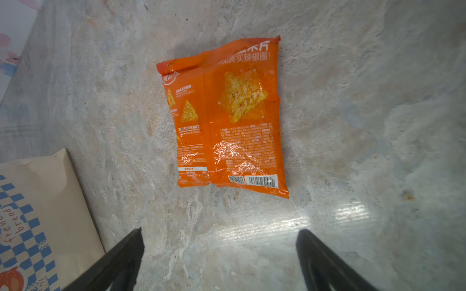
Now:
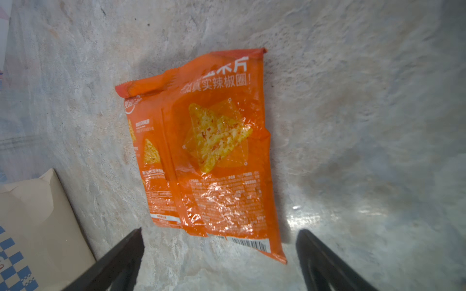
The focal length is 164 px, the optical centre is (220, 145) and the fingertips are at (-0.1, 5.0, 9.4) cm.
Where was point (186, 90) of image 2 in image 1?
[223, 61]
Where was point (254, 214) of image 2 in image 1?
[267, 155]
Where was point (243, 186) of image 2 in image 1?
[260, 133]
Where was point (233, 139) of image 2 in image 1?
[254, 100]
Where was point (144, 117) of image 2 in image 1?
[185, 84]
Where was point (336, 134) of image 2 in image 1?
[325, 97]
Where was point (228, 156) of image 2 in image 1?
[250, 112]
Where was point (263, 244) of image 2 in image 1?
[273, 178]
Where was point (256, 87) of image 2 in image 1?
[273, 62]
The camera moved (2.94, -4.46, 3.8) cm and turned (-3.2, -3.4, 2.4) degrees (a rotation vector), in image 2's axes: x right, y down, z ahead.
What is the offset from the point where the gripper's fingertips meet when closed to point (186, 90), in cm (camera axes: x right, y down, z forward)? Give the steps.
Match in image 1: (223, 61)
Lens distortion: small
Without the rotation = (223, 61) rotated by (3.2, 3.4, -2.4) degrees = (229, 49)
Parallax in x = 229 - 186 = 43 px
Pixels from centre = 229 - 220 = 9 px
Depth = (focal length * move right - pixels from centre * move ahead) / parallax = (164 * 2.94 - 9 * 3.8) / 43 = (482.16 - 34.2) / 43 = 447.96 / 43 = 10.4 cm
Right of the camera ~ -2.2 cm
Down from the camera ~ -3.3 cm
Offset = (right, down, depth) - fingertips = (-2.2, -3.3, 10.4) - (-0.1, 5.0, 9.4) = (-2.1, -8.3, 1.0) cm
Would the fingertips close on that exact spot? no
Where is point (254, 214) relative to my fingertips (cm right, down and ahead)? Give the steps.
Match in image 1: (267, 155)
Lens distortion: small
Without the rotation = (267, 155) rotated by (3.2, 3.4, -2.4) degrees = (278, 144)
Parallax in y = 144 - 214 = -70 px
Pixels from centre = 144 - 145 = -1 px
Depth = (focal length * move down - pixels from centre * move ahead) / parallax = (164 * (-4.46) - (-1) * 3.8) / (-70) = (-731.44 - (-3.8)) / (-70) = -727.64 / (-70) = 10.4 cm
Right of the camera ~ 2.1 cm
Down from the camera ~ 4.1 cm
Offset = (right, down, depth) - fingertips = (2.1, 4.1, 10.4) - (-0.1, 5.0, 9.4) = (2.2, -0.9, 1.0) cm
Would the fingertips close on that exact spot? maybe
